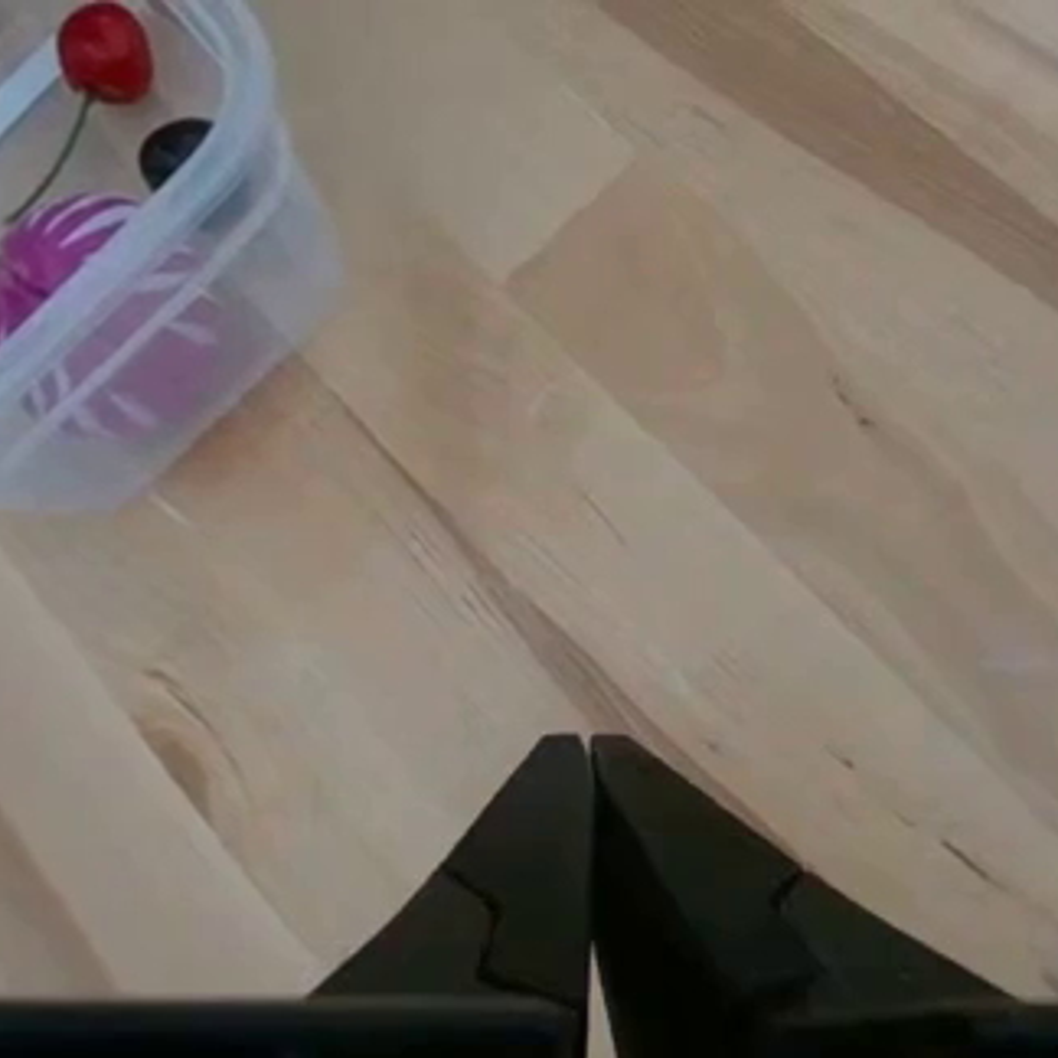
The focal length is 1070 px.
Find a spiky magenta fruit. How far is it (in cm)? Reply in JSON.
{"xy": [99, 311], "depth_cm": 18.7}
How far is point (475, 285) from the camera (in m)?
0.26
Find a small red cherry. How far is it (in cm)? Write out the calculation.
Pixel: (102, 50)
Endpoints: (60, 52), (151, 52)
Size in the image = 151 - 60 = 91 px
Real size ≈ 2.3 cm
Depth = focal length × real size / size in the image = 1070 × 2.3 / 91 = 27.0 cm
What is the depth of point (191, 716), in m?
0.26
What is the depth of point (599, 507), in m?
0.24
